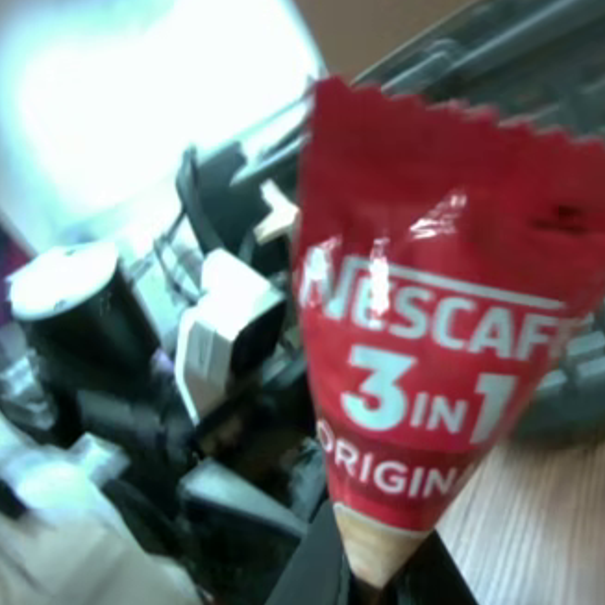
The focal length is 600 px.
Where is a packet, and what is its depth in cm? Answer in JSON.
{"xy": [478, 219], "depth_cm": 5.7}
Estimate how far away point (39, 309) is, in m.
0.296
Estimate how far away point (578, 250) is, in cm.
5.8
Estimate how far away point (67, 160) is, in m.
3.269
